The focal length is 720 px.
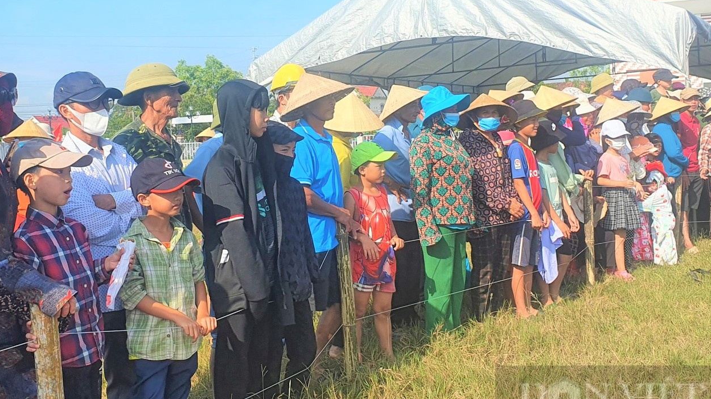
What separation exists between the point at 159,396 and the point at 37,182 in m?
1.05

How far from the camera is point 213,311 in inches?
132

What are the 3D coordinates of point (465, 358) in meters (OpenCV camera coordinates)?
(0.68, 0.98, 4.47)

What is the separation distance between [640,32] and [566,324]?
475cm

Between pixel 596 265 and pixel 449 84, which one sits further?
pixel 449 84

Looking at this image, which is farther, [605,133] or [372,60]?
[372,60]

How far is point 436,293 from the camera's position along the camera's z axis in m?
5.02

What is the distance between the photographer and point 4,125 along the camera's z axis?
3021 millimetres

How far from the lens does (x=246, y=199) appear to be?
131 inches

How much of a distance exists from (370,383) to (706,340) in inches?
90.2

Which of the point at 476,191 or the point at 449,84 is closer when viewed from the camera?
the point at 476,191

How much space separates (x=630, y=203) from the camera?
696cm

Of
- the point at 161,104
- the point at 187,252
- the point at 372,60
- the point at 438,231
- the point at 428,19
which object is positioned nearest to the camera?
the point at 187,252

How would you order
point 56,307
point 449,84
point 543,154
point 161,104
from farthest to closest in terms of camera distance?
point 449,84
point 543,154
point 161,104
point 56,307

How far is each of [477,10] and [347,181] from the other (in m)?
3.87

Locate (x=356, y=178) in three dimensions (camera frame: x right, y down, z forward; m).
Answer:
(0.00, -0.15, 5.05)

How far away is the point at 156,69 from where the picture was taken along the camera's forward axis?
4.10 m

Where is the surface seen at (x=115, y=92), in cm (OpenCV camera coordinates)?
(-127, -57, 380)

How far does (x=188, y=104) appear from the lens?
122 feet

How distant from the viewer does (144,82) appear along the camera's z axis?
13.0 ft

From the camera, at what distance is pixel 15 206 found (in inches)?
113

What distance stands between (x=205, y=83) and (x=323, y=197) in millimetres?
33496

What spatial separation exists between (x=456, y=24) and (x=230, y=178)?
513cm
